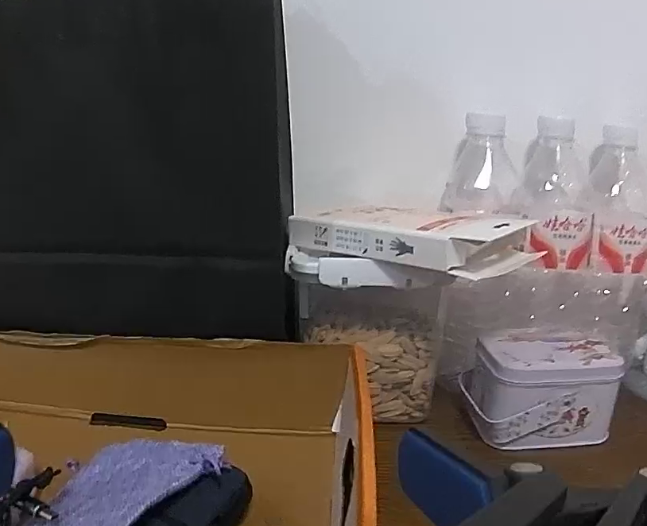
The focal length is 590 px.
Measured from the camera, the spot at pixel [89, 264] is 39.2 cm away.
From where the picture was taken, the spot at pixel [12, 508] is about 23.3 cm away.
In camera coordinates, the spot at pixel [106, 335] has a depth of 40.2 cm.
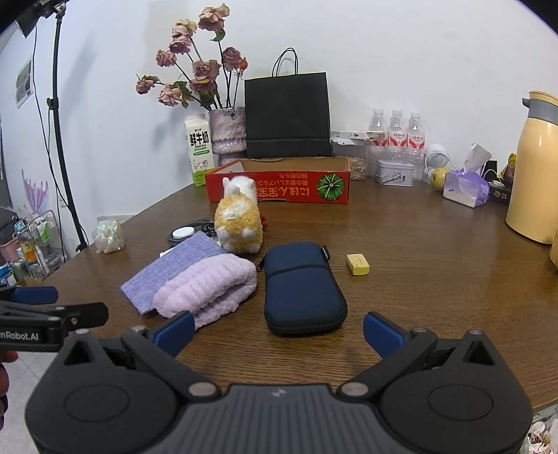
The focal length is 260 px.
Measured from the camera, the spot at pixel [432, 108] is 64.1 cm away.
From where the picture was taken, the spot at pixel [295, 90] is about 63.4 cm away.
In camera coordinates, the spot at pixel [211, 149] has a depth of 75.2 cm.
